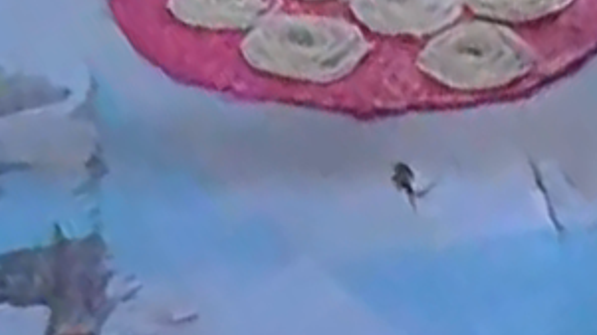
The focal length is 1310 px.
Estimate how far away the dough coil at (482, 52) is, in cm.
82.5
